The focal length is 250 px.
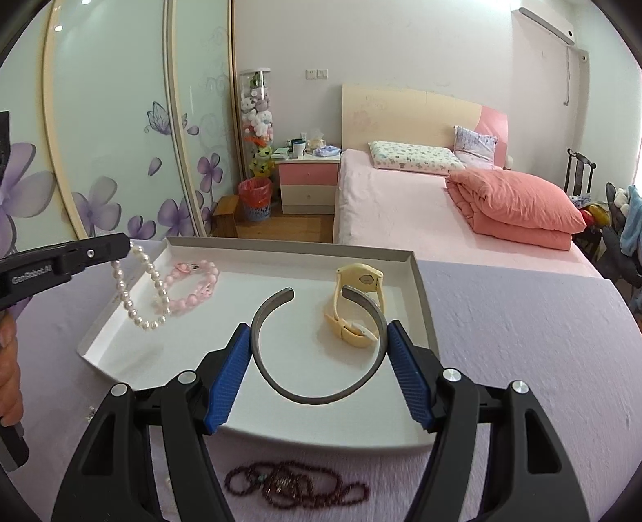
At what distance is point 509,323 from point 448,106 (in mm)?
2062

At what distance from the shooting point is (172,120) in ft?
3.484

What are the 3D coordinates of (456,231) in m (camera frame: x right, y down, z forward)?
(0.583, -0.126, 0.964)

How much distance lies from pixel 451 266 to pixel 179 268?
0.354 m

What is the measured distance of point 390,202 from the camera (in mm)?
1154

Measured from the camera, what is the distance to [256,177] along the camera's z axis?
1.925 m

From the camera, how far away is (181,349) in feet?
0.674

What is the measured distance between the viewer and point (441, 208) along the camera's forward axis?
1131 mm

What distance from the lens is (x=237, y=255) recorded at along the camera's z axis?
0.303m

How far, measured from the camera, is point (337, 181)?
1.737m

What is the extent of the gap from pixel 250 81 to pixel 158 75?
860 millimetres

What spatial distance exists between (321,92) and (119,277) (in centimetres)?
206.1

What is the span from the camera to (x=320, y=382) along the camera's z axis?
18.8 cm

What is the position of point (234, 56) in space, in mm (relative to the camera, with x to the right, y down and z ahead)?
(-713, -1701, 1485)

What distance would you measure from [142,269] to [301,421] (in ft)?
0.850

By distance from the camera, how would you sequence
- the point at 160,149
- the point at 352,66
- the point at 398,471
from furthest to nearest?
the point at 352,66 > the point at 160,149 > the point at 398,471

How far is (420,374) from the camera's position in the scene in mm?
72

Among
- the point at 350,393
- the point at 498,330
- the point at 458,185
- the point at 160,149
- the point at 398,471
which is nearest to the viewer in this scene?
the point at 350,393

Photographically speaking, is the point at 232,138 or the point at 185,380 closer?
the point at 185,380

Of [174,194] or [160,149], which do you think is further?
[174,194]

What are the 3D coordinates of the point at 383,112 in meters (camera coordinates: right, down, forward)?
(0.489, -1.163, 1.681)

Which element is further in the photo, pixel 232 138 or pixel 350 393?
pixel 232 138

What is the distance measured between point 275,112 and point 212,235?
3.700 feet
